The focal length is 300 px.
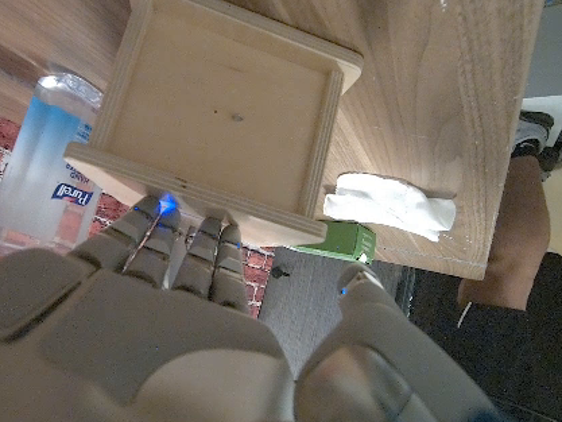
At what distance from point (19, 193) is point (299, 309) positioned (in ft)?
7.608

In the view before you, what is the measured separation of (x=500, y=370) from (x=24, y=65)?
1.183 metres

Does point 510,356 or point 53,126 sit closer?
point 53,126

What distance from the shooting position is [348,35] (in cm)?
17.9

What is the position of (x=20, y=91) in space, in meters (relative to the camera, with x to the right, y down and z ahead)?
(-0.351, -0.151, 0.352)

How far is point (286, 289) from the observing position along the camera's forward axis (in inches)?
98.44

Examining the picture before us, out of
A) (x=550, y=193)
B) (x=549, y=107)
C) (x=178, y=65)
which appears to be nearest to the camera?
(x=178, y=65)

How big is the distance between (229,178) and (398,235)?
0.511 metres

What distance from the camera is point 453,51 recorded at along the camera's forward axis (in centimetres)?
18.2

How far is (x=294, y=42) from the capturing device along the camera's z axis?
0.543 feet

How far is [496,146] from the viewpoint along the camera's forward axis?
25.9cm

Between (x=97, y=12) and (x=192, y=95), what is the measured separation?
0.374 feet

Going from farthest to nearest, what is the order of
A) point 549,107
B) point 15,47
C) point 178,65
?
1. point 549,107
2. point 15,47
3. point 178,65

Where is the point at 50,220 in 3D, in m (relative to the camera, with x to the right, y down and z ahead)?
(-0.233, 0.009, 0.266)

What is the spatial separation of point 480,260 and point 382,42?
587 mm

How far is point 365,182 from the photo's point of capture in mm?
379

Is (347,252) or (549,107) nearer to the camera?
(347,252)

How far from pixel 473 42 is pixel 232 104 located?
0.414 ft

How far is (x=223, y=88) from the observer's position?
167 mm

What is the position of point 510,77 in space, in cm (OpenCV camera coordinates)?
(12.4, -6.8, 19.3)

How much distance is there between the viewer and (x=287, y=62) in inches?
6.78

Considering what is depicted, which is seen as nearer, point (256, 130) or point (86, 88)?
point (256, 130)

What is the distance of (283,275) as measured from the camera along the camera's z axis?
100.13 inches
